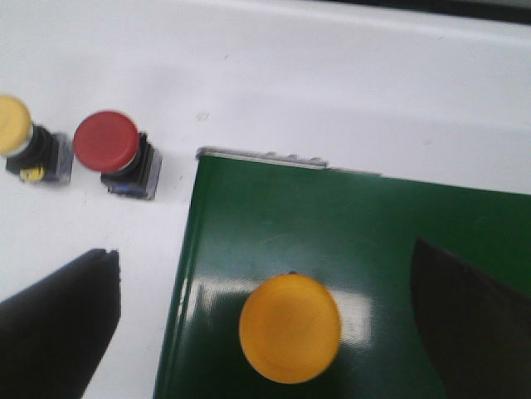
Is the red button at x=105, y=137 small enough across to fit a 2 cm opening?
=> No.
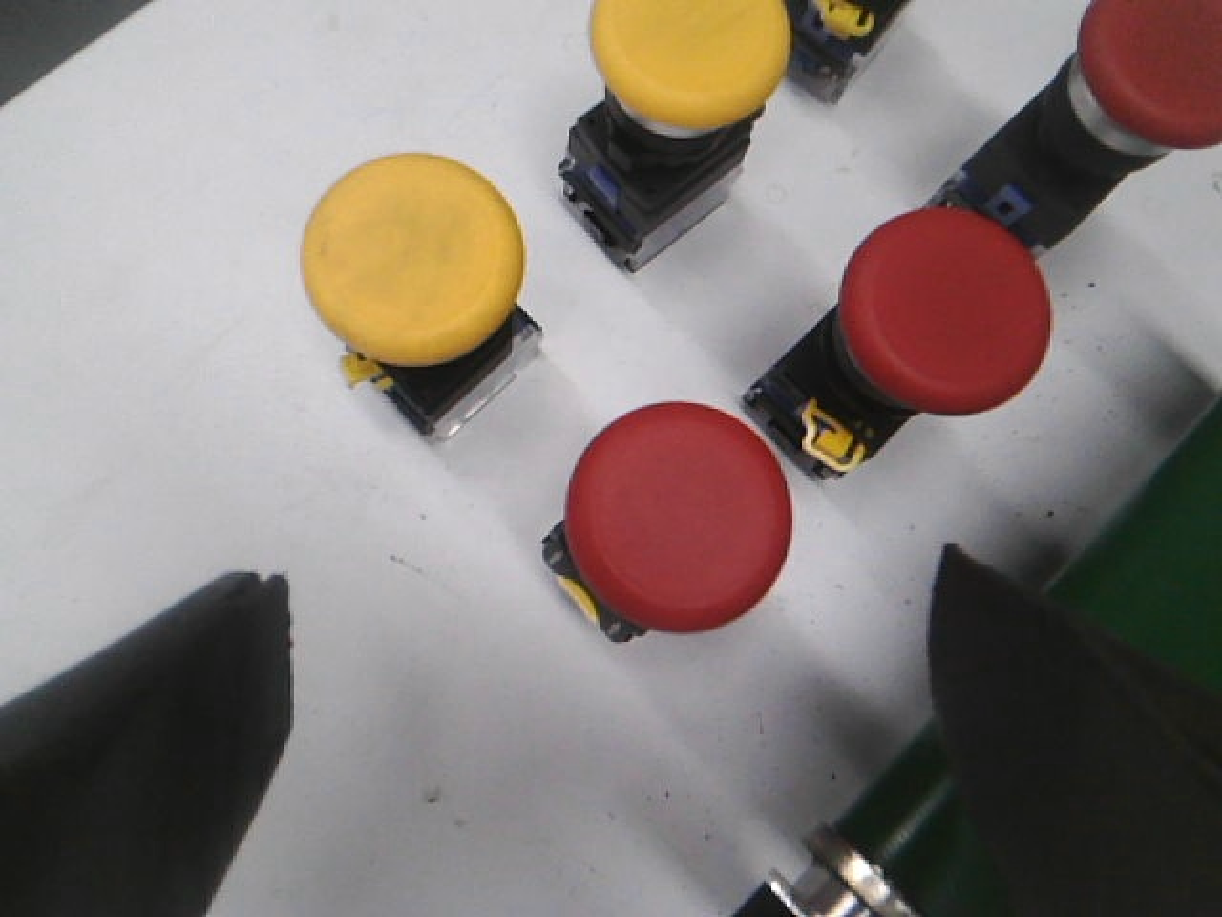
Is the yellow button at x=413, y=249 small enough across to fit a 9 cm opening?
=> Yes.
